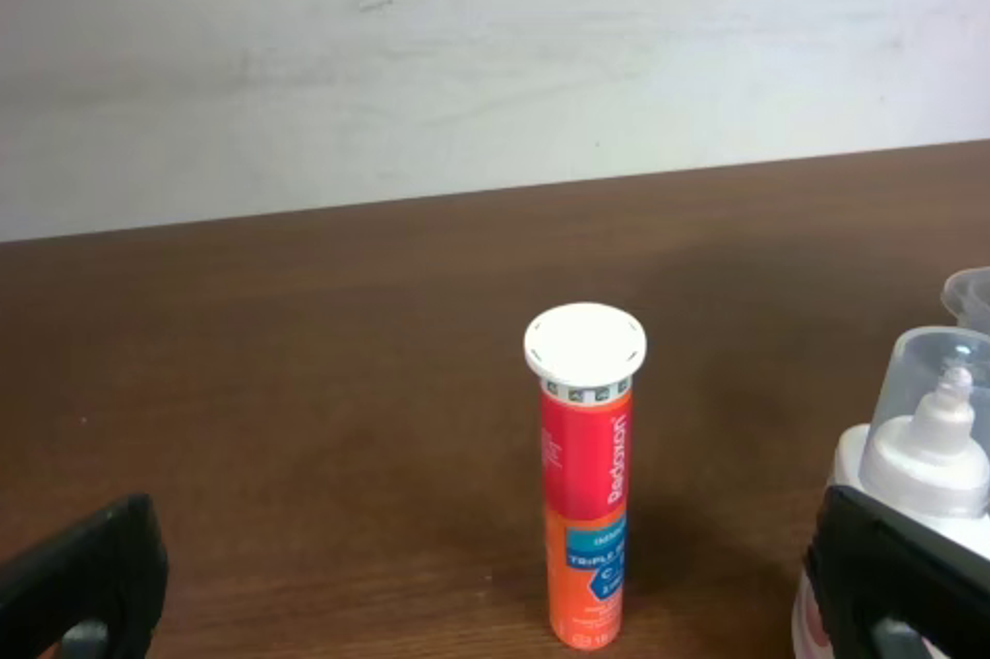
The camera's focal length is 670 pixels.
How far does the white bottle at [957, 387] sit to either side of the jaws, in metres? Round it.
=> I'd say 0.13 metres right.
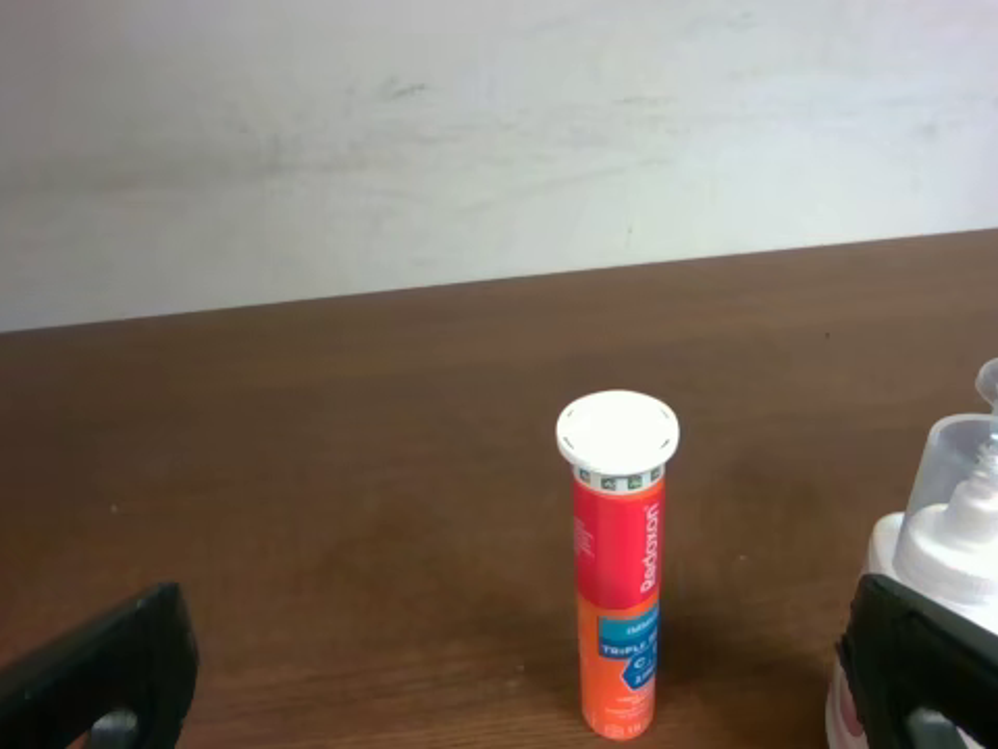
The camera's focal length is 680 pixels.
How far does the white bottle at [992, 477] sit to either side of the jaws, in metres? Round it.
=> I'd say 0.13 metres right.
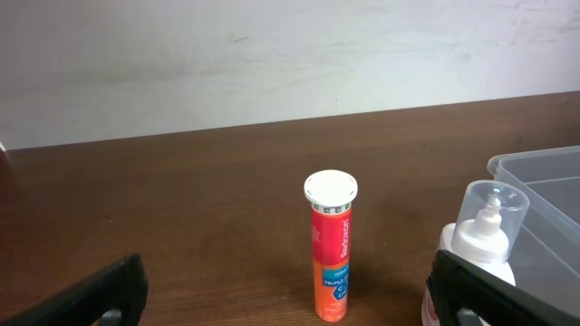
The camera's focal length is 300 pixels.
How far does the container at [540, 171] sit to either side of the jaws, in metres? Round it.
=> I'd say 0.23 metres right.
